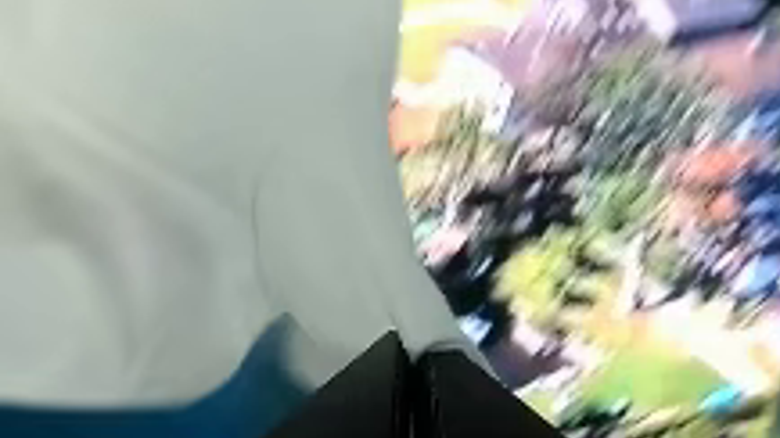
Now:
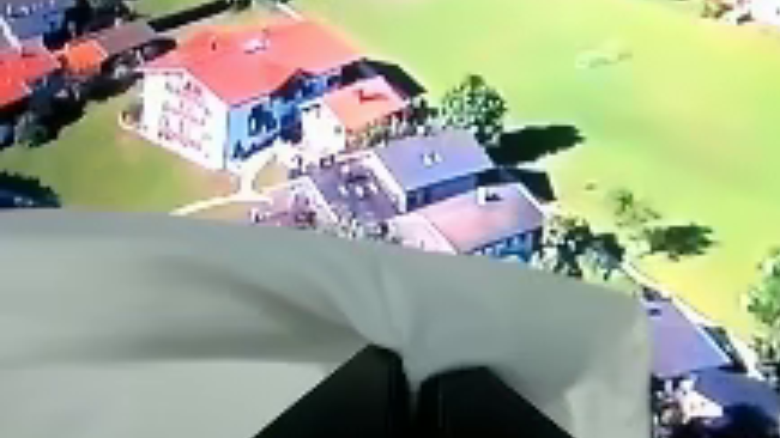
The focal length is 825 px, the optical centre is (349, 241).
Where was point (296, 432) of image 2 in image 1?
on the gripper
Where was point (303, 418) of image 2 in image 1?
on the gripper
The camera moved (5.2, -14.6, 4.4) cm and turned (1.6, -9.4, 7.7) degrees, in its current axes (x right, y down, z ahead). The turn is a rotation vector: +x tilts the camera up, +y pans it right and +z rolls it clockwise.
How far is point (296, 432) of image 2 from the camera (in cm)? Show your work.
Same point in image 1: it moves with the camera, so can't triangulate
Depth by eye ≈ 12.0 cm
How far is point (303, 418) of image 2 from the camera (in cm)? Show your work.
Same point in image 1: it moves with the camera, so can't triangulate
Depth by eye ≈ 12.6 cm
